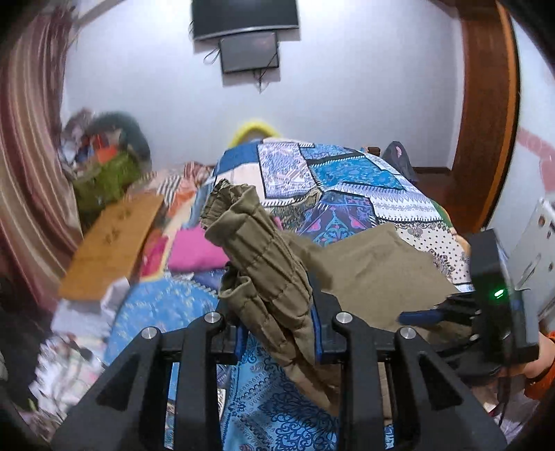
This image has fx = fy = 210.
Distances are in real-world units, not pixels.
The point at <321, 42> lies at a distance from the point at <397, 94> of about 79.4 cm.
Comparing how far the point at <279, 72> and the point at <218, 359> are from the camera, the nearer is the point at <218, 359>.
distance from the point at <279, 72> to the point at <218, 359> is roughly 164.9 cm
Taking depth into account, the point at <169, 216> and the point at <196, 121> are 96.1 cm apart.
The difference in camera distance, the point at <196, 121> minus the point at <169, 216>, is 58.8 cm.
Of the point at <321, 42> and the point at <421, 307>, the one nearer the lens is the point at <421, 307>.
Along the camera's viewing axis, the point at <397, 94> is 138.2 cm out.
